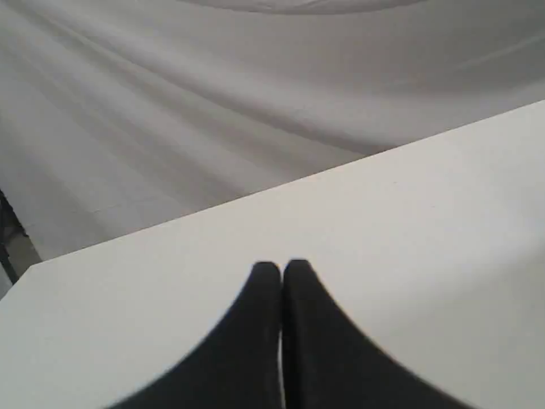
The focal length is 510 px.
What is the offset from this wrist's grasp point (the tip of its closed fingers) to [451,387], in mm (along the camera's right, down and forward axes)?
(111, 93, 210)

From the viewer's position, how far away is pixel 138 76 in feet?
3.548

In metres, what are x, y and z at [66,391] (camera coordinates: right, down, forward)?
(-0.188, 0.170, 0.483)

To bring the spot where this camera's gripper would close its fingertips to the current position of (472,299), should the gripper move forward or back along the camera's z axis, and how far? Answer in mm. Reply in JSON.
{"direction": "forward", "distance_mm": 269}

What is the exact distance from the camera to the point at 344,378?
7.0 cm

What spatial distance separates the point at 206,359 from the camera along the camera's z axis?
0.075m

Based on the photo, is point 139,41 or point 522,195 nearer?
point 522,195

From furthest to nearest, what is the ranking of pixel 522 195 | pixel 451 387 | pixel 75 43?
pixel 75 43
pixel 522 195
pixel 451 387

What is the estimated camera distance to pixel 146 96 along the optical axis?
43.12 inches

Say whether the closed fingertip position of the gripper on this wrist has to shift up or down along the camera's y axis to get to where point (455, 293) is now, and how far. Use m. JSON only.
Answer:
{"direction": "down", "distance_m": 0.047}

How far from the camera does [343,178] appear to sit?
649 mm

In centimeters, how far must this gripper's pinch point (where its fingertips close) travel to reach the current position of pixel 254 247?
45.7

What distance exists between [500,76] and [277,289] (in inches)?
46.57

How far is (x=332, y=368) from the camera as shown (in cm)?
7.3

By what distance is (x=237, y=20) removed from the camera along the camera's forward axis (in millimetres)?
1065

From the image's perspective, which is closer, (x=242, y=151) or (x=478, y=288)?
(x=478, y=288)

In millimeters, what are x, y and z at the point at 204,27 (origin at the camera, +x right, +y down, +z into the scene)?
(-145, -374, 1066)

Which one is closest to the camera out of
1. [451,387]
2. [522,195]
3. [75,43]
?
[451,387]

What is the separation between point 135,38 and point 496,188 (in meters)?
0.822

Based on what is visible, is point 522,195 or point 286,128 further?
point 286,128

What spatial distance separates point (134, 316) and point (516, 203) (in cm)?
39.6

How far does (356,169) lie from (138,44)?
0.637 meters

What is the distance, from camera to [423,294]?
41.5cm

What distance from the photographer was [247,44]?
108.5 cm

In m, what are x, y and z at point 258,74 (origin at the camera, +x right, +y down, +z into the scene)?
(-0.032, -0.287, 1.113)

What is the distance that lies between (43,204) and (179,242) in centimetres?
60.1

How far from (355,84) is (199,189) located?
1.403 feet
